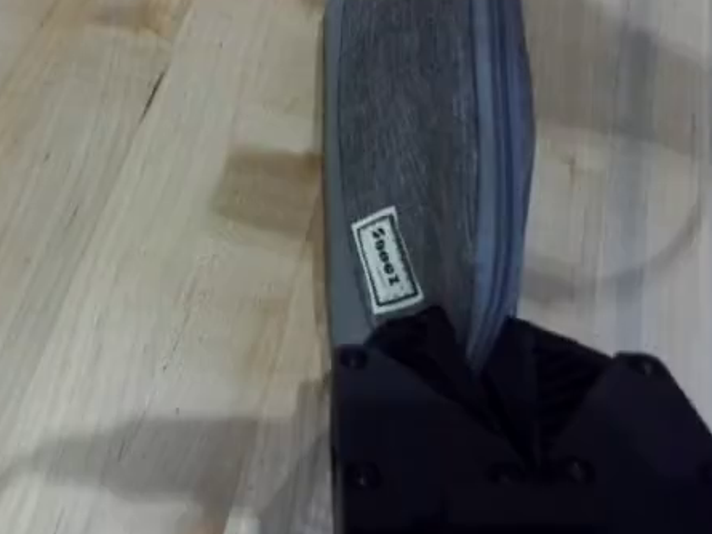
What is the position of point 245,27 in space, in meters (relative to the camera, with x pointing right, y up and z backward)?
(-0.058, 0.124, -0.302)

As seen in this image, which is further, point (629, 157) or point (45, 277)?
point (629, 157)

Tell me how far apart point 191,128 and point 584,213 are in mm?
195

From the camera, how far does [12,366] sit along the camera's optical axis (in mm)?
226

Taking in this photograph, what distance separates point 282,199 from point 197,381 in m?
0.09

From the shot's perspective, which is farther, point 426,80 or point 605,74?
point 605,74

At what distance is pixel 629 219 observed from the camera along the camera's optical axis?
295 mm

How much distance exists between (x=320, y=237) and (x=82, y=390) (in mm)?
120

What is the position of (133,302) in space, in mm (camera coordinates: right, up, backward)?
(-95, -15, -243)

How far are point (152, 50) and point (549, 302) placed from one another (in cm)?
22.9

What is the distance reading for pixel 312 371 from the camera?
244 millimetres

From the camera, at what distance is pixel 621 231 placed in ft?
0.96

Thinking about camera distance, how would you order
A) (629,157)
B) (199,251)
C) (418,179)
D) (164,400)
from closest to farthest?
(418,179) → (164,400) → (199,251) → (629,157)

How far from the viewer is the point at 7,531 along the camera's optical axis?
20.6 cm

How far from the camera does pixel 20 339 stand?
0.756 feet

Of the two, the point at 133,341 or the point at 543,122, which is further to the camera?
the point at 543,122

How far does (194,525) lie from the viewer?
21.6 centimetres

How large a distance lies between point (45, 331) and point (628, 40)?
33.5 cm

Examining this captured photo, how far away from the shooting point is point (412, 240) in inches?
8.14

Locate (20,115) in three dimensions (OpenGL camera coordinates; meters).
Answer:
(-0.158, 0.071, -0.266)

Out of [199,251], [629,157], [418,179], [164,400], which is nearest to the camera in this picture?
[418,179]

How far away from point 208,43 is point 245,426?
0.19 metres

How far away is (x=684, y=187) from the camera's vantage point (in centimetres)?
30.6
